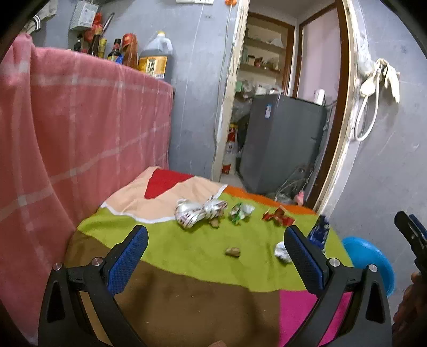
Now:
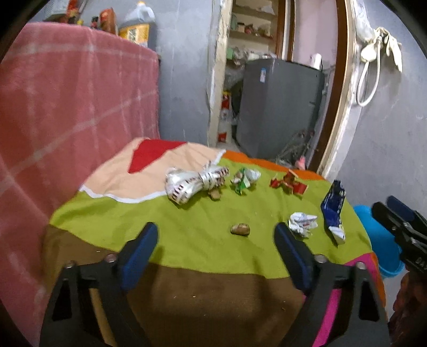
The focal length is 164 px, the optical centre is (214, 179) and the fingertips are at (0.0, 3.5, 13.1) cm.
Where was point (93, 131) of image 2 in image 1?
[116, 158]
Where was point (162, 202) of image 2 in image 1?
[172, 225]
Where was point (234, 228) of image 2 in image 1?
[227, 250]
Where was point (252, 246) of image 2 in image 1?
[241, 266]
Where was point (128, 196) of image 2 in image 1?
[144, 217]
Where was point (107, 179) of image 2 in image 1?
[126, 201]
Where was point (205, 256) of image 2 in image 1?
[202, 269]
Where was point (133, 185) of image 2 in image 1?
[148, 209]
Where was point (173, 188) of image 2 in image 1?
[182, 215]
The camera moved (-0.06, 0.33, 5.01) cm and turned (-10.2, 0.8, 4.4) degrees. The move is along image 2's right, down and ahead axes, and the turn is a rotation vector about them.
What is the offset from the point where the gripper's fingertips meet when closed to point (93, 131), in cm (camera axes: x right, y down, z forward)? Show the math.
Same point in image 1: (116, 158)
Lens distortion: too large to triangulate
Estimated depth ~ 17.4 cm
Right of the camera ~ -16.8 cm
Down from the camera ~ -6.7 cm
From the fingertips = (right, down, depth) - fingertips = (-16.8, -6.7, 17.4) - (0.0, 3.5, 13.1) = (-16.8, -10.2, 4.3) cm
Between the fingers? no
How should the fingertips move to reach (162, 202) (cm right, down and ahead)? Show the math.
Same point in image 1: (172, 225)
Lens distortion: small
With the camera's turn undone = (172, 225) rotated by (10.2, -0.8, -4.4) degrees = (173, 198)
Disparity in x = 173 - 162 = 11 px
Pixels from centre = 173 - 214 = -41 px
Depth = (focal length * move right - pixels from centre * move ahead) / disparity = (164 * (-0.06) - (-41) * 5.01) / 11 = (-9.84 - (-205.41)) / 11 = 195.57 / 11 = 17.8 cm
Right of the camera ~ -5.8 cm
Down from the camera ~ 2.6 cm
From the fingertips = (right, down, depth) - fingertips = (-5.8, 2.6, 17.8) - (0.0, 3.5, 13.1) = (-5.8, -0.9, 4.7) cm
Between the fingers? no
